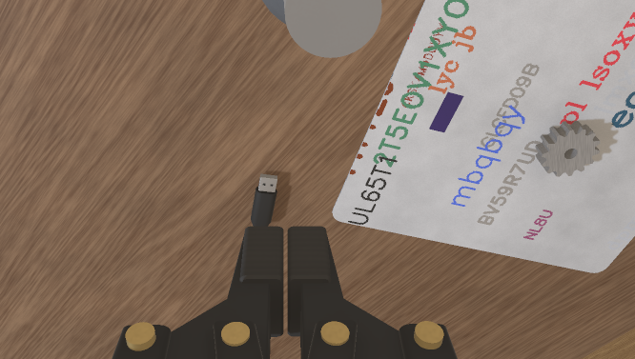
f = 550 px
1. How much further from the camera does the gear at (567, 149) appear to be than point (546, 1)?
5 cm.
2. How much is the distance from the gear at (567, 149) to the plug at (264, 201)?
Just about 21 cm.
3. In terms of depth, which comes first from the camera: point (184, 300) or point (560, 61)?
Point (560, 61) sits closer.
4. Tell me the distance from the viewpoint to the plug at (264, 201).
39 cm, roughly.
5. From where the camera stands, is point (538, 350) or point (47, 195) closer?
The closer one is point (47, 195).
6. How far away does point (594, 242) sit from the point where this was shot?
The depth is 46 cm.
7. I want to know how far point (555, 176) is from the camera.
Roughly 41 cm.
